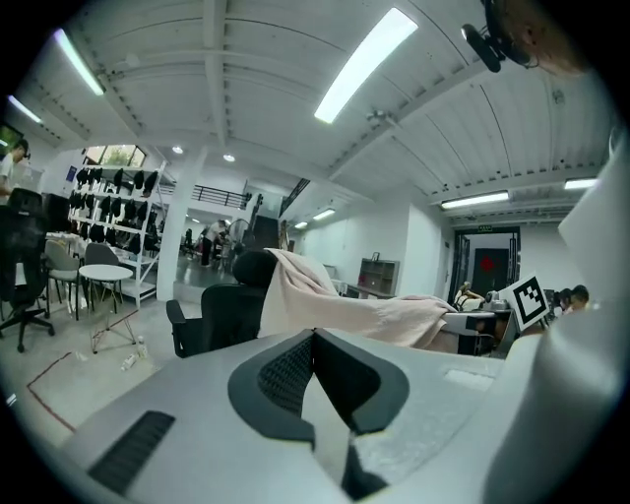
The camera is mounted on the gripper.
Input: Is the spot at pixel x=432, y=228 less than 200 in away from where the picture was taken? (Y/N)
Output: Y
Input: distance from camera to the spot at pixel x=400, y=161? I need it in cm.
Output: It's about 201.9 cm away.
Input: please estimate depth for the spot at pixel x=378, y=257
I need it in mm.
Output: It's 2927 mm away.
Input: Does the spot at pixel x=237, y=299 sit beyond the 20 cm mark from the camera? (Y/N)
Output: Y
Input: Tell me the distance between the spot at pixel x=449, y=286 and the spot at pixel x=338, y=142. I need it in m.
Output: I'd say 4.611 m.
